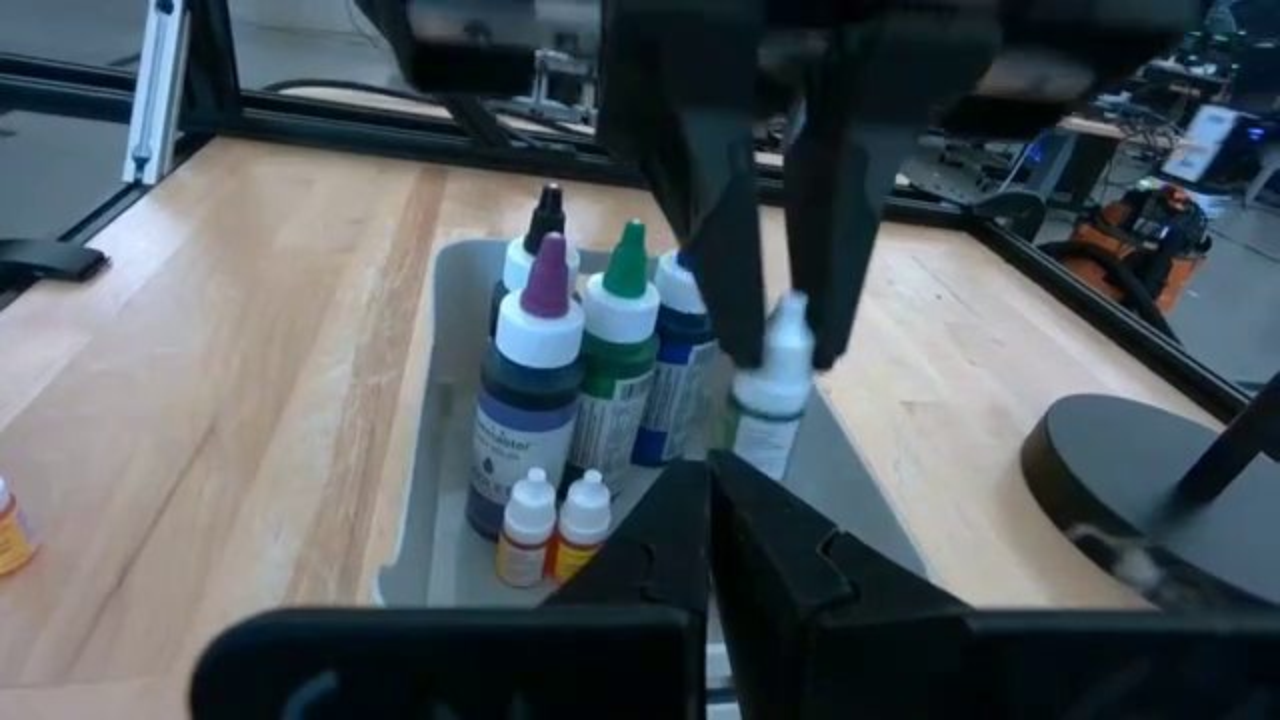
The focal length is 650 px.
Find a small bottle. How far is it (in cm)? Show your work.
Location: (531, 509)
Edges: (502, 522), (553, 533)
Apparent size = √((553 - 502)² + (533 - 522)²) = 52 px
Real size ≈ 1.7 cm
Distance from the camera = focal length · real size / apparent size = 650 · 1.7 / 52 = 21.2 cm
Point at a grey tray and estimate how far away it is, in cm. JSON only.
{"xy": [437, 577], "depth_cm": 23.0}
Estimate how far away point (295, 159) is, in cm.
51.1
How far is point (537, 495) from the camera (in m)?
0.212
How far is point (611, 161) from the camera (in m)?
0.589
